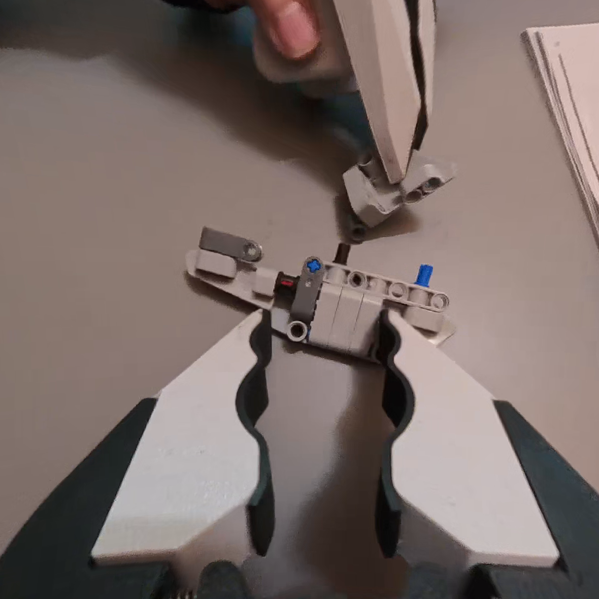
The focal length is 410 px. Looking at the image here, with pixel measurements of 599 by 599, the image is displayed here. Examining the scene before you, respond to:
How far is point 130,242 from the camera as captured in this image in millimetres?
179

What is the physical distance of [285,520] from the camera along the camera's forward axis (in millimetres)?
132

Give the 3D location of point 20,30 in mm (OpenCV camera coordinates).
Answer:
(-136, -129, 230)

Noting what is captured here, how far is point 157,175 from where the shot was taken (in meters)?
0.192

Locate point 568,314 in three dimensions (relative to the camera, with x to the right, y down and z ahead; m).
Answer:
(0.108, 0.007, 0.157)

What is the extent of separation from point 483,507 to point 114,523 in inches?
2.40

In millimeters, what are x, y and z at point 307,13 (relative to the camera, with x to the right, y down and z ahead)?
(4, -95, 153)

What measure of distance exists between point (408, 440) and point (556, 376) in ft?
0.338

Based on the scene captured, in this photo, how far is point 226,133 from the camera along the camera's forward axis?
0.200 metres

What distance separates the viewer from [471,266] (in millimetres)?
167

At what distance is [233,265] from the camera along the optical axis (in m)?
0.159

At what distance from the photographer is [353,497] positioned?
0.134 meters

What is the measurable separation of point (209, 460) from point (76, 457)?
97 millimetres

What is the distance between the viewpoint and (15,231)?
18.4 centimetres

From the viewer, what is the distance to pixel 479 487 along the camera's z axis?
0.219 ft
